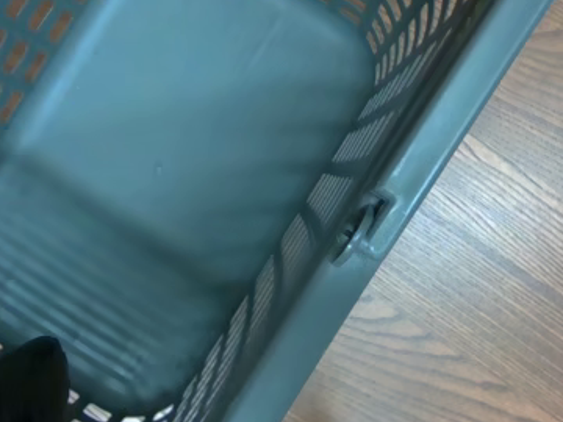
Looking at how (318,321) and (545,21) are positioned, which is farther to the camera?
(545,21)

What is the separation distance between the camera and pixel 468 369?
1.407 ft

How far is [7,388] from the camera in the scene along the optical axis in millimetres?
82

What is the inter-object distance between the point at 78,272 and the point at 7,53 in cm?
17.7

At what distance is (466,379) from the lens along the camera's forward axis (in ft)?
1.408

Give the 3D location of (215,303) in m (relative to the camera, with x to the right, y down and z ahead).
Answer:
(-0.053, 0.076, 0.426)

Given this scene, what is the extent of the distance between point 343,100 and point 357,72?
0.026m

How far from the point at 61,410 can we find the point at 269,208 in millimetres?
326

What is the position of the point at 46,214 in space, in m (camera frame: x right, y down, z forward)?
(-0.192, 0.003, 0.436)

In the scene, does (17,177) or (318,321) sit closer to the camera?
(318,321)

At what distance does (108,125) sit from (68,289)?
13.9 cm

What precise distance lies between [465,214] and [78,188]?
325mm

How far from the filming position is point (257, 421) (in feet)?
0.553

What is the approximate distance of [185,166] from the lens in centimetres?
42.5

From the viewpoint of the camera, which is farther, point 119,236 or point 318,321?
point 119,236

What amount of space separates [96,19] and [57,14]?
0.108ft

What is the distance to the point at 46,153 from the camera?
434 mm

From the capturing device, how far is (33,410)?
3.45 inches

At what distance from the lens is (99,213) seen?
0.433 m

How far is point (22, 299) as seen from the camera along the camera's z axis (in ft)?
1.439

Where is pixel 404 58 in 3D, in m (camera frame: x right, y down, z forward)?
(0.071, -0.088, 0.286)
